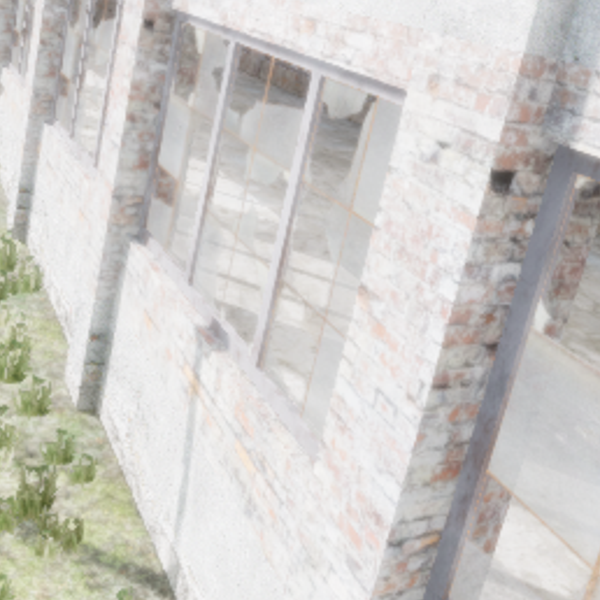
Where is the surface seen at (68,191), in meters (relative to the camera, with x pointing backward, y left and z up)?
(-9.08, 2.88, 1.39)

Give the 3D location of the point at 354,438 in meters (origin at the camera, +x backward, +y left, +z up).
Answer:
(-3.63, -0.25, -0.60)

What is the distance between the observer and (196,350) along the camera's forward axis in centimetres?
568

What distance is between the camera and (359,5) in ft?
12.5

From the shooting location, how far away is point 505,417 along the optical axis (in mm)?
3326

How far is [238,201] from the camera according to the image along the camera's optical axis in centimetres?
1141

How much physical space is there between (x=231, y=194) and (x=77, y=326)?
451 centimetres

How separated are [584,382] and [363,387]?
5329mm

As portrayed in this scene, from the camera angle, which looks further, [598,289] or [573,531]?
[598,289]

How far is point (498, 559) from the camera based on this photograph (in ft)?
17.4

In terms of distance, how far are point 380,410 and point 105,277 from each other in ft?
14.6

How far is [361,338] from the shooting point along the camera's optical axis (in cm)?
356

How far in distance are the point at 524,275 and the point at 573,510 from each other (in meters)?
3.49

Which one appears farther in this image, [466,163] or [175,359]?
[175,359]

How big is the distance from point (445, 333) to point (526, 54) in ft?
3.72

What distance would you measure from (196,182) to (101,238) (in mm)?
4884

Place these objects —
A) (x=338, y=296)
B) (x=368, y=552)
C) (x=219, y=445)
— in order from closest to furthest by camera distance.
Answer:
(x=368, y=552) < (x=219, y=445) < (x=338, y=296)

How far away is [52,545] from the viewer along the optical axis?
598cm

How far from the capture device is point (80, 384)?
25.2ft

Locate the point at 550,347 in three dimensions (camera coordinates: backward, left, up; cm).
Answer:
(-344, -110, -18)

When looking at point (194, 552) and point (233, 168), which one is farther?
point (233, 168)

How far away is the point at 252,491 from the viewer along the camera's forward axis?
4943 millimetres

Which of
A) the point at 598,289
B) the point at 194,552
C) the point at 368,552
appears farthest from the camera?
the point at 598,289
